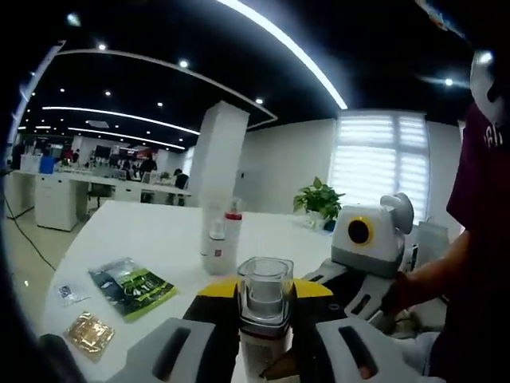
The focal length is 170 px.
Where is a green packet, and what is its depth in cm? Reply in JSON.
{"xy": [135, 290], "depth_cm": 18.1}
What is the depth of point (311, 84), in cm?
202.6
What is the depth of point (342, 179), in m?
2.431
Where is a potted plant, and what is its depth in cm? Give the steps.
Position in the image: (317, 199)
Opposite edges: (309, 217), (328, 185)
Apparent size = sqrt((328 - 309)^2 + (217 - 185)^2) = 37 px
Actual size ≈ 28.3 cm
Distance from the camera = focal length * actual size / apparent size = 170 * 28.3 / 37 = 130.0 cm
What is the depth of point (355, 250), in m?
0.139
